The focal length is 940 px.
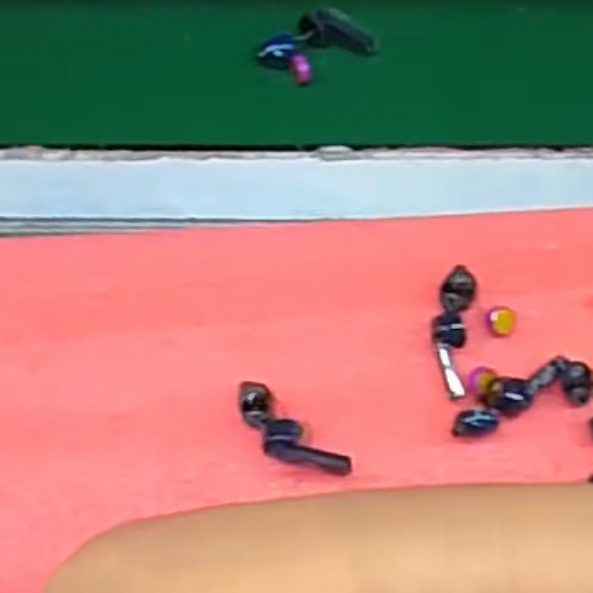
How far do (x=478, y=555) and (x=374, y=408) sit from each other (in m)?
0.145

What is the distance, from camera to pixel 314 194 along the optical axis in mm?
410

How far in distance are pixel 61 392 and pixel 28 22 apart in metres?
0.611

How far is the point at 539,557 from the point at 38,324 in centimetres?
23.2

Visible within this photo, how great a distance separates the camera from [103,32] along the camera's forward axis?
0.916 metres

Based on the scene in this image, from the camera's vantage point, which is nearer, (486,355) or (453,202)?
(486,355)

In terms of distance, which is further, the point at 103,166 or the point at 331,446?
the point at 103,166

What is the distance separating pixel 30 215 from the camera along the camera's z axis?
41.2cm

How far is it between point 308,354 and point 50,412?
101 mm

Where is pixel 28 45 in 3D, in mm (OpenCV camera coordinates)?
(-246, -231, 881)

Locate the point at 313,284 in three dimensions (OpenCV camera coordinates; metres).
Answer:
(0.007, -0.005, 0.376)

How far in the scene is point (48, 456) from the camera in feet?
1.165

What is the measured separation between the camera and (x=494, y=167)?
41.2 centimetres

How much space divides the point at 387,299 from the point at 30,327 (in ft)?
0.465

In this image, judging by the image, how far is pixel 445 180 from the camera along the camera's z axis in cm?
41.1

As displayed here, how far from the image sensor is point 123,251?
1.278 feet

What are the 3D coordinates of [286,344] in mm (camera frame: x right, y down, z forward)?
(-4, 19, 366)

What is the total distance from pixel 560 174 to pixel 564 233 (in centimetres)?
3.3

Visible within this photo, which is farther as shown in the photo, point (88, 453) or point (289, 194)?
point (289, 194)

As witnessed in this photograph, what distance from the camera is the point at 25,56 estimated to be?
0.883 meters

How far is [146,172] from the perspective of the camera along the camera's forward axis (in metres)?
0.415
